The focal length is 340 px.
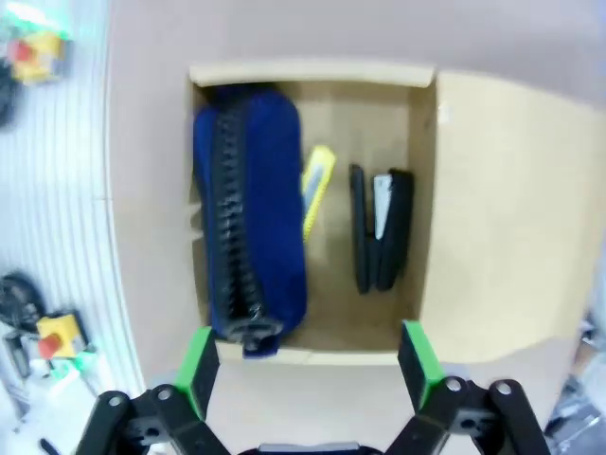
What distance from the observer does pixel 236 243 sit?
22.8 centimetres

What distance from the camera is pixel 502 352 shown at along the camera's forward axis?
0.270 metres

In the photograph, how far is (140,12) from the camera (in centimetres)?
29.0

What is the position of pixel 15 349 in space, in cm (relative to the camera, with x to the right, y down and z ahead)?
(-64.5, 25.5, 54.5)

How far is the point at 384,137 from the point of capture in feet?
1.018

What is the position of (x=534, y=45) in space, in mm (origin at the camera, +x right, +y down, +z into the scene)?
(247, -204, 268)

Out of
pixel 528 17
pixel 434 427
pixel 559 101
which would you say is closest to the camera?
pixel 434 427

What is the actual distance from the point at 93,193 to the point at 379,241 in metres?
0.454

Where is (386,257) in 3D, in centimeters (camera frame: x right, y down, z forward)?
(7.7, 2.0, 31.2)

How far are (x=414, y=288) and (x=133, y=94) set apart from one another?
0.341 meters

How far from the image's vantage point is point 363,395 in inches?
14.93

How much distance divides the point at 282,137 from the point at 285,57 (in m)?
0.095

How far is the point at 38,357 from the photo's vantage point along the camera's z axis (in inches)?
21.67

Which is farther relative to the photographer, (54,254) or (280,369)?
(54,254)

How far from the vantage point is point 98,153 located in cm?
47.0

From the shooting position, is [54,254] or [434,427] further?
[54,254]

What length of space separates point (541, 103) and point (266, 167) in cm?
22.5

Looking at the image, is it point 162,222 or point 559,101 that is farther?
point 162,222

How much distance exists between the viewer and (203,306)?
0.272 meters

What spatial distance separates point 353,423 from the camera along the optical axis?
0.390m

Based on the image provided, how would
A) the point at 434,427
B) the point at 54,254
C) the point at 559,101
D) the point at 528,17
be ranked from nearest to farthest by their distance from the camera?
the point at 434,427, the point at 559,101, the point at 528,17, the point at 54,254

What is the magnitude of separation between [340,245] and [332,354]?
0.361ft

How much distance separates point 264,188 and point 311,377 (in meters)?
0.239
